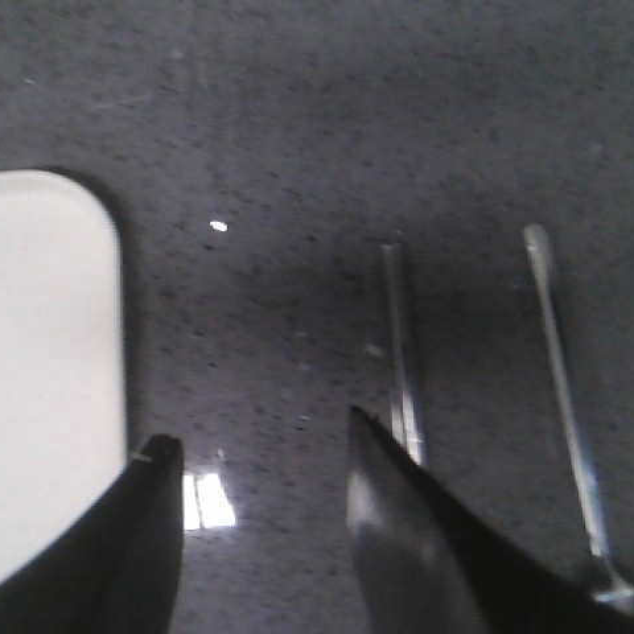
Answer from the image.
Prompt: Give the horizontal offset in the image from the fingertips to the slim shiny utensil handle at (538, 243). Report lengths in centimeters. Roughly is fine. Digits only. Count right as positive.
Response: 11

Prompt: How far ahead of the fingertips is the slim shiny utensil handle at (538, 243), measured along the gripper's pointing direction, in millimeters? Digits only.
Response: 151

